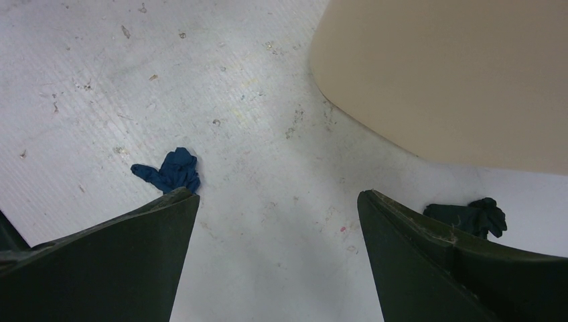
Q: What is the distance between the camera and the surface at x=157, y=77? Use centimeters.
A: It's 24.0 centimeters away.
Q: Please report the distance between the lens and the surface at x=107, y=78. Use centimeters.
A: The surface at x=107, y=78 sits about 23.4 centimeters away.
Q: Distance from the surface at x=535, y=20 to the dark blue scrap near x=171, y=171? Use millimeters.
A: Around 226 millimeters.
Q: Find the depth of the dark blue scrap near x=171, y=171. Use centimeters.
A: Its depth is about 23.3 centimeters.
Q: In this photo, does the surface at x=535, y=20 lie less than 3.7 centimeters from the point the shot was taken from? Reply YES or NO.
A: NO
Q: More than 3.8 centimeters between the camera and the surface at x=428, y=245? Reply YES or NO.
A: YES
